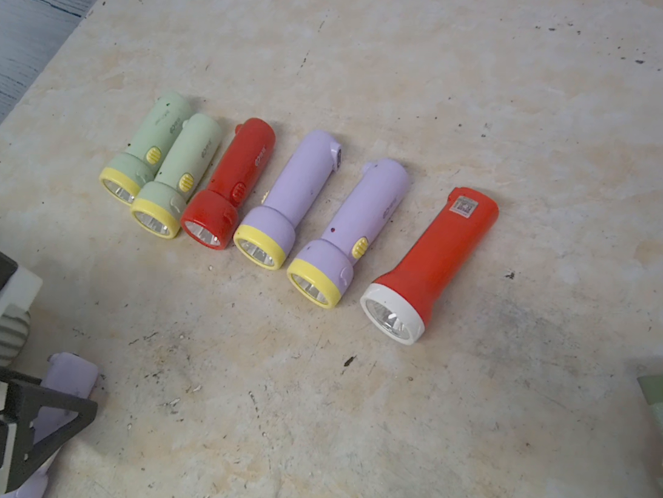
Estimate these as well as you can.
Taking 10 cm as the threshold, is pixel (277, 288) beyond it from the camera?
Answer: Yes
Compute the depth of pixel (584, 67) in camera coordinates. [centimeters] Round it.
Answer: 37 cm
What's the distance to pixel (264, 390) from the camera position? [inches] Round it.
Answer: 12 in
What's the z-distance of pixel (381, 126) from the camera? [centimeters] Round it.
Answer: 39 cm
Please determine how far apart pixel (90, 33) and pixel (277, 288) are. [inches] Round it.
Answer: 20 in
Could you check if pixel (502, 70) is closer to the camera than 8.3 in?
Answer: No
